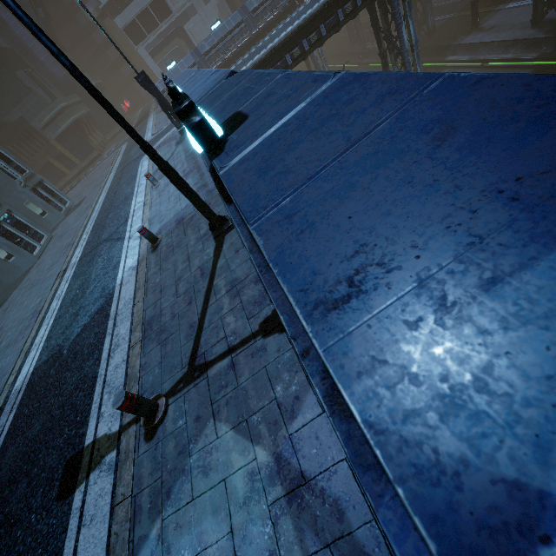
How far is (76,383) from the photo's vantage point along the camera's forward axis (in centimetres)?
553

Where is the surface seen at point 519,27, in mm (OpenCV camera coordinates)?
(22111, -22905, 25406)

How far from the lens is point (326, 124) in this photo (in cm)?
167

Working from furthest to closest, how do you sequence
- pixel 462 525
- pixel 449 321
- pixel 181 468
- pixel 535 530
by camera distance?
pixel 181 468 > pixel 449 321 > pixel 462 525 > pixel 535 530

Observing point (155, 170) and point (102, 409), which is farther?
point (155, 170)

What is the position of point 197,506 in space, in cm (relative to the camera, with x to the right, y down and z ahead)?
(-81, 232, 281)

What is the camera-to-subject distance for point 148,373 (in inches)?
178

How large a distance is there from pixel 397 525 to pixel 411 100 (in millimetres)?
1669

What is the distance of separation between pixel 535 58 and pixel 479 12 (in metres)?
14.6

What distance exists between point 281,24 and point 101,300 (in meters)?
22.5

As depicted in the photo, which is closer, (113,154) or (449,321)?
(449,321)

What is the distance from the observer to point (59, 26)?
1987 inches

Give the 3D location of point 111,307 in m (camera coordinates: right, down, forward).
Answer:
(-4.07, 0.71, 6.79)

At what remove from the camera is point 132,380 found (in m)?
4.59

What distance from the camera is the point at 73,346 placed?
664cm

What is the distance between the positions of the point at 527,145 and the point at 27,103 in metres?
46.0

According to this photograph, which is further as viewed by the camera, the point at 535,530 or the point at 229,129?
the point at 229,129

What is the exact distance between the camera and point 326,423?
263cm

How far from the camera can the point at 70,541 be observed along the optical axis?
3387 mm

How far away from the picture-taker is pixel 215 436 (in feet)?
10.4

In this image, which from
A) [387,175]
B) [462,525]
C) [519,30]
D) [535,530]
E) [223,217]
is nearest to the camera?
[535,530]

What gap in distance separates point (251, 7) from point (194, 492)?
1450 inches

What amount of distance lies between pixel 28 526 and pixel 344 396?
585 centimetres
